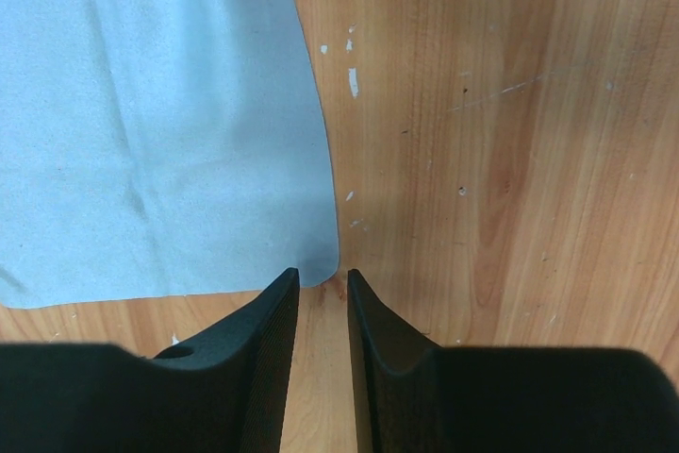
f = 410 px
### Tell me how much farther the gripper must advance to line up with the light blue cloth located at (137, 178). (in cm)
1.9 cm

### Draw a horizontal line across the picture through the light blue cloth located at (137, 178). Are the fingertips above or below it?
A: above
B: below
B: below

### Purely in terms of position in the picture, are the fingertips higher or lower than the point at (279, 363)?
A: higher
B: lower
A: higher

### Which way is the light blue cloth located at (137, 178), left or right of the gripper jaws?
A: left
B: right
A: left

